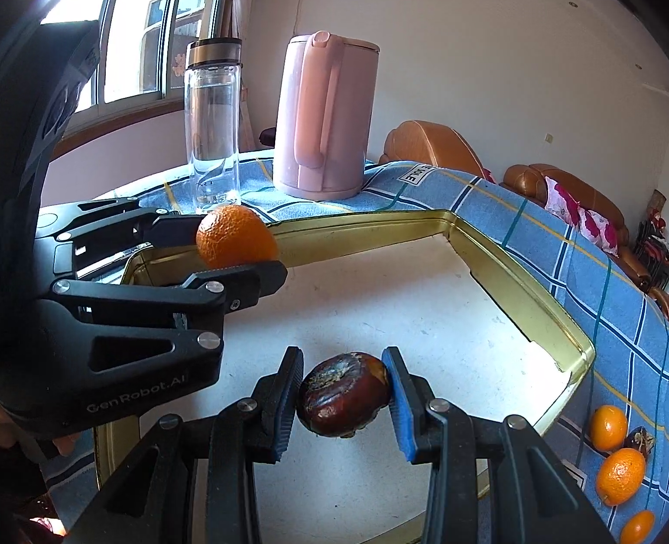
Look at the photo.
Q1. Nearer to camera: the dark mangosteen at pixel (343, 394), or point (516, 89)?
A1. The dark mangosteen at pixel (343, 394).

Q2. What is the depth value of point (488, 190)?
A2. Around 31.4 centimeters.

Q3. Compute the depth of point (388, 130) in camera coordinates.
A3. Around 208.7 centimeters.

